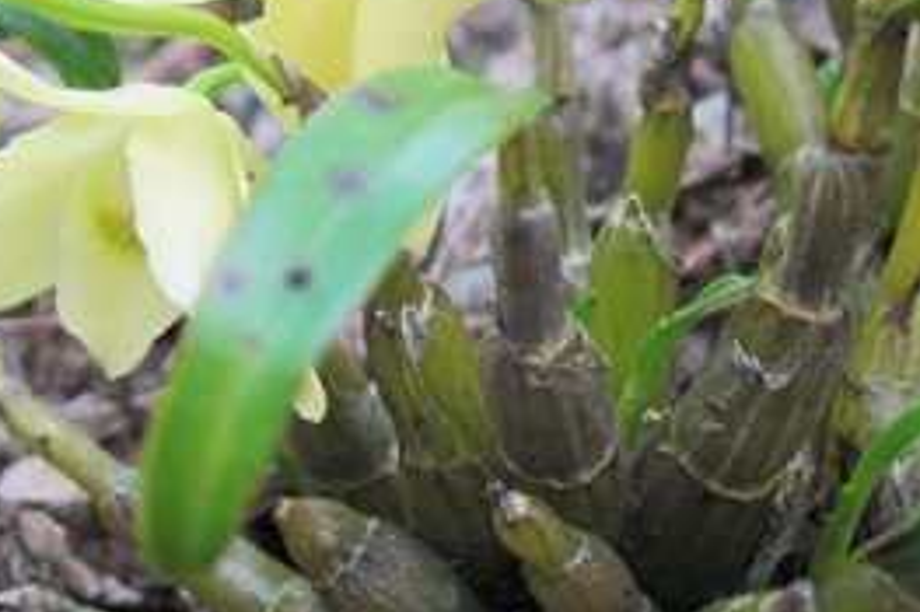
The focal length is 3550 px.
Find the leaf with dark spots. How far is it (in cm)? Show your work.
Position in the image: (302, 288)
Endpoints: (141, 547), (442, 68)
Apparent span = sqrt((442 - 141)^2 + (547 - 68)^2) = 566 px
Actual span: about 3.5 cm
Depth = focal length * actual span / apparent span = 3550 * 3.5 / 566 = 22.0 cm
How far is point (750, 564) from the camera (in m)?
0.269
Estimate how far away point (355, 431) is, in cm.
27.7
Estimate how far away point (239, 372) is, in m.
0.215
